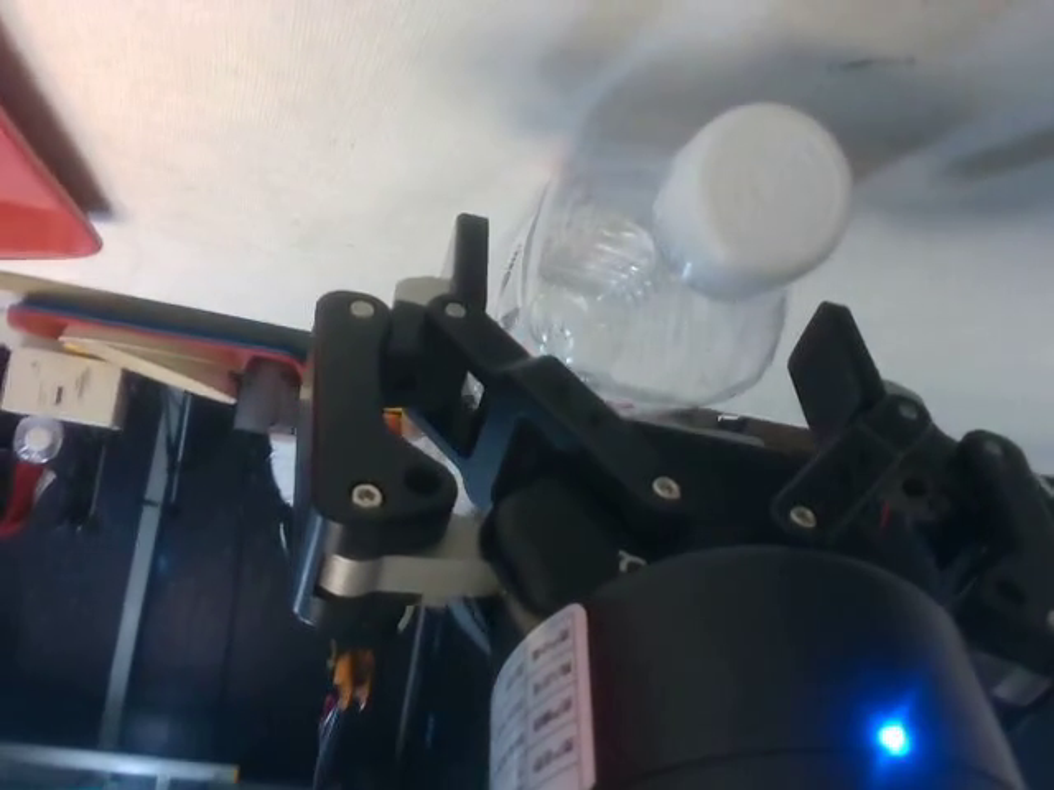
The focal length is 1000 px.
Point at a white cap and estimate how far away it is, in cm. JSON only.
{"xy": [751, 204], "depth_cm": 17.6}
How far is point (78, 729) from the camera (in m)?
4.31
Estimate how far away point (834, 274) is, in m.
0.34
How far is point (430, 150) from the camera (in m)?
0.28
